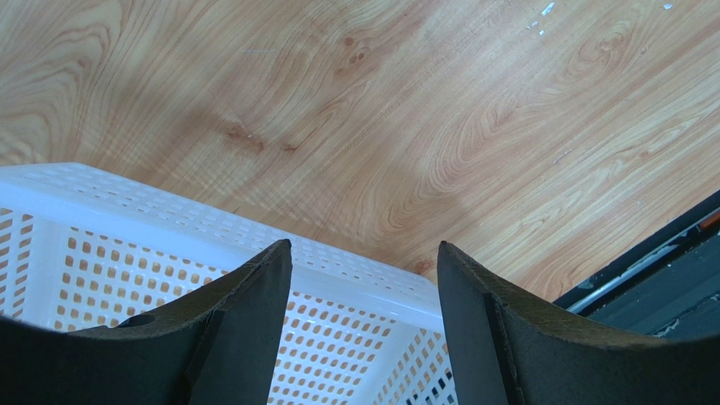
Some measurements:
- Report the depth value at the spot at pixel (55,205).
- 15.7 cm
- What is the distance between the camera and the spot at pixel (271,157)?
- 26.1 cm
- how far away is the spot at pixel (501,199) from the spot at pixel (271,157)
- 17.2 cm
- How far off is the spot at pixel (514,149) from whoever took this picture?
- 27.1 cm
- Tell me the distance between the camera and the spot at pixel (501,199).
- 28.7 cm
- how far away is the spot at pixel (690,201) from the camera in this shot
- 30.1 cm
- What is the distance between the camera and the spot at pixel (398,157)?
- 26.7 cm
